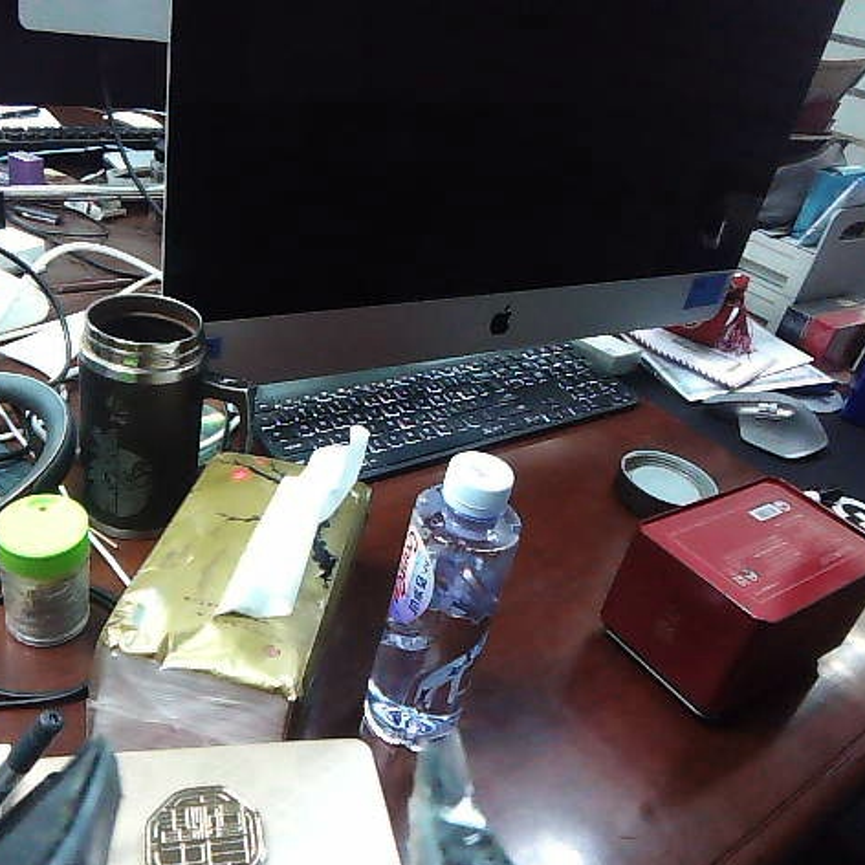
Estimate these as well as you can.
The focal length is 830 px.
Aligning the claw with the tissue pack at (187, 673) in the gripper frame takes 0.07 meters to the left and 0.22 meters down.
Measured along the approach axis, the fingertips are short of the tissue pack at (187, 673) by 0.22 meters.
